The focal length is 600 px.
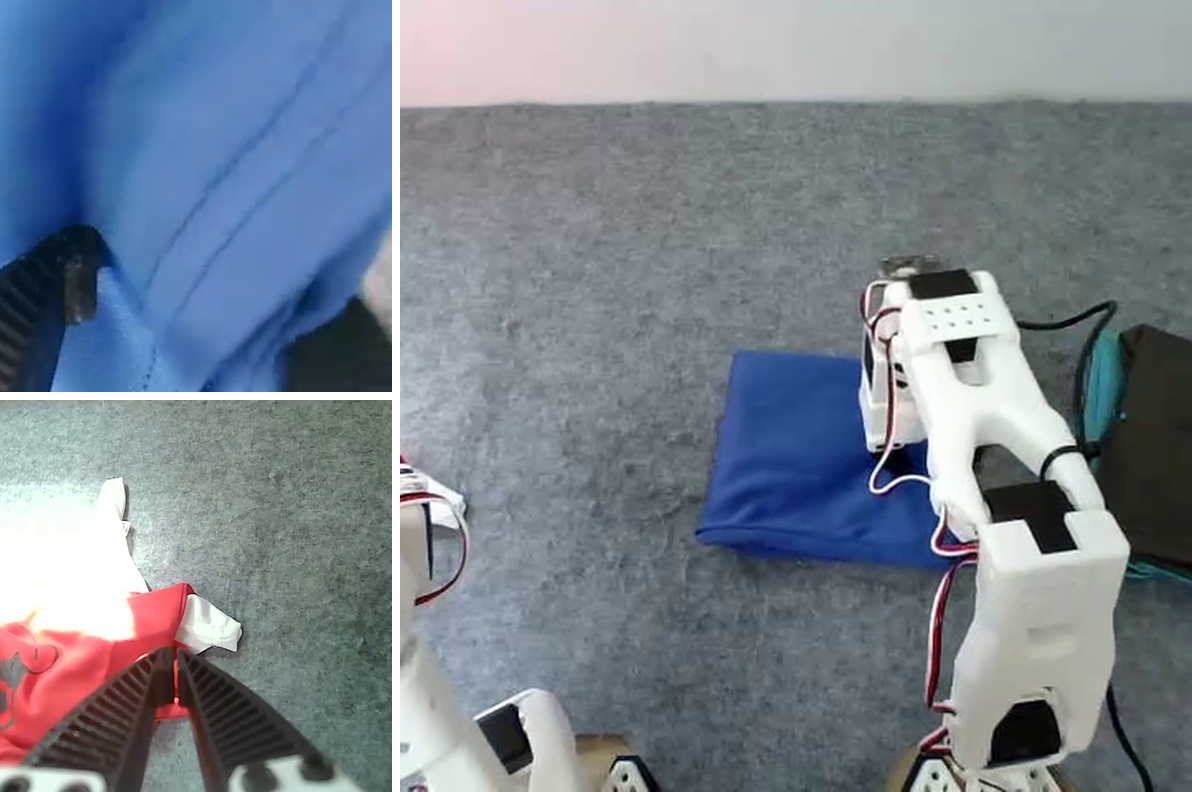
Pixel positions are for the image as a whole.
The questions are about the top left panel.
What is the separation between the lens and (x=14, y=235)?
0.407 ft

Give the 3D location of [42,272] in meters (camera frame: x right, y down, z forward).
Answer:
(-0.029, 0.015, 0.115)

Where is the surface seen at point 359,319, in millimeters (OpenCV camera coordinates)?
(27, 20, 107)

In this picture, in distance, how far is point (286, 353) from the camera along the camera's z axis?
9.9cm

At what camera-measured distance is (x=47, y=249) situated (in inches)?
4.79

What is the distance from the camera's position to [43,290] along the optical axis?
0.110m

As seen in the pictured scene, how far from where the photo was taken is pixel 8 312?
10.3 centimetres

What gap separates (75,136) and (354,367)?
0.200 feet

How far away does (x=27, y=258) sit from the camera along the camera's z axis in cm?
11.8

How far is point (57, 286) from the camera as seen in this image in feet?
0.377

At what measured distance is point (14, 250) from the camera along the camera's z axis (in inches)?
4.97

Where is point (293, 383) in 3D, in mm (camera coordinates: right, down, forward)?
(14, 27, 93)

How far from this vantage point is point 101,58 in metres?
0.102
